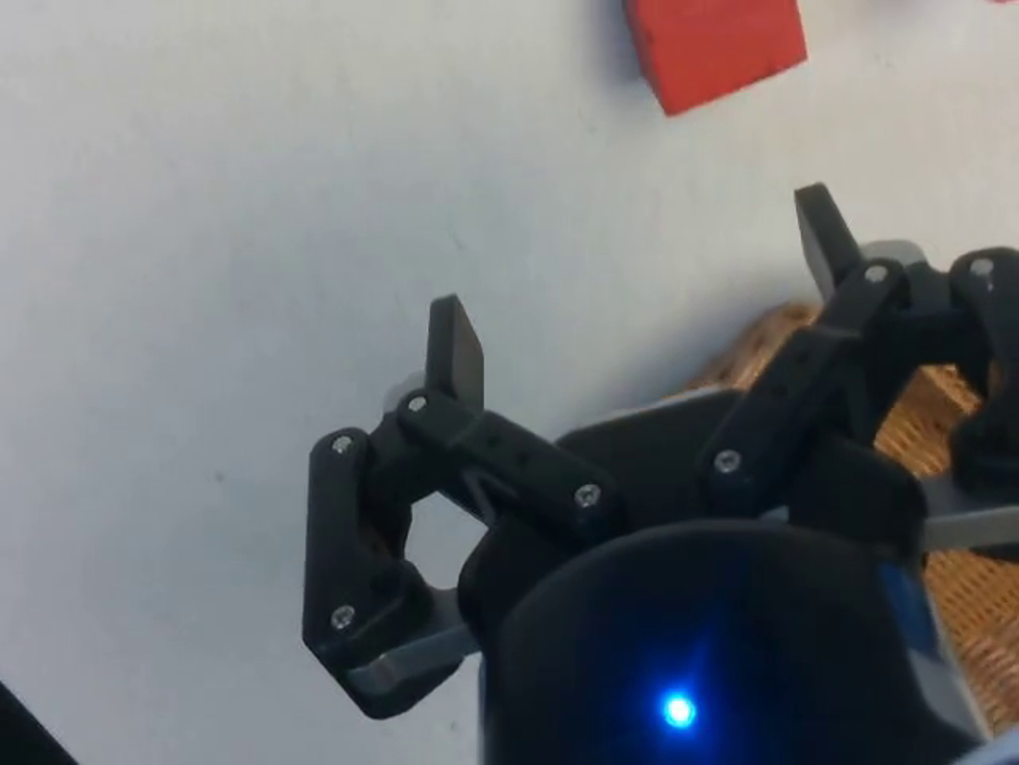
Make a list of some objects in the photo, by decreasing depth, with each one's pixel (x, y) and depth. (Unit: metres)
- brown wicker basket: [978, 598], 0.529 m
- red block: [693, 53], 0.317 m

